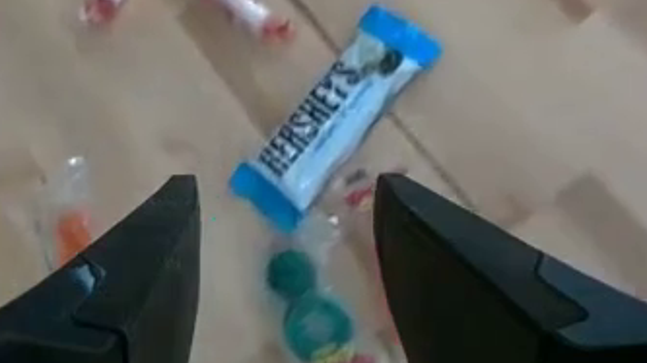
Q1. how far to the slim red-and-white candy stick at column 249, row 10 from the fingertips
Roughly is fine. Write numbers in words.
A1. Sixteen centimetres

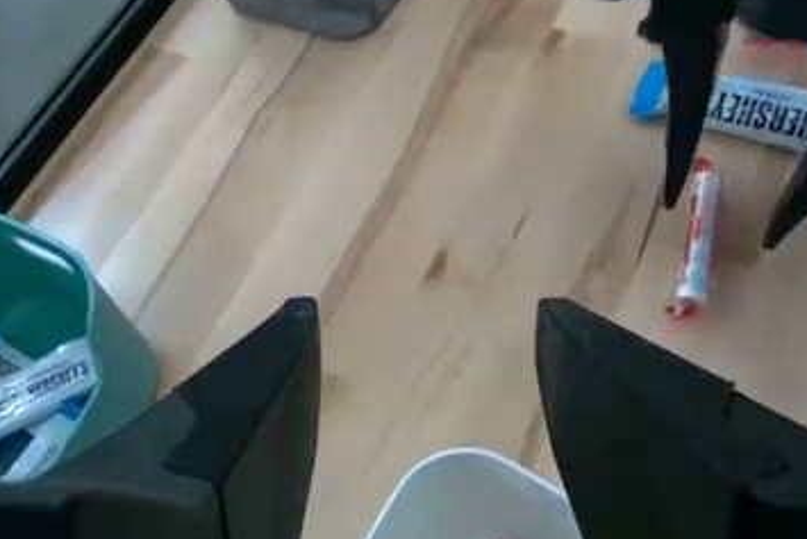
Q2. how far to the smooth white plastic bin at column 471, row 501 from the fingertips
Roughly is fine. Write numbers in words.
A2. Fourteen centimetres

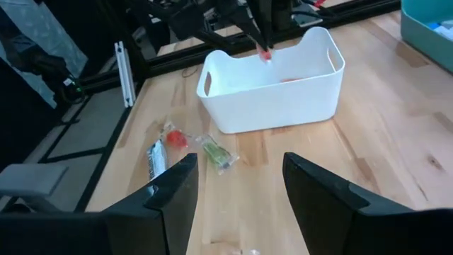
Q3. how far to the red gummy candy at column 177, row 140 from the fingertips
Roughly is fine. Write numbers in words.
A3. Twenty-eight centimetres

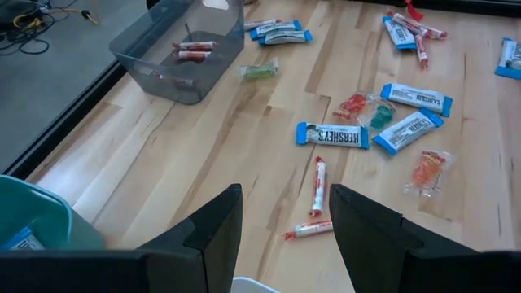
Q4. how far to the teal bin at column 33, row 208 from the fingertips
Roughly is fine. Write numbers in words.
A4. Thirty-four centimetres

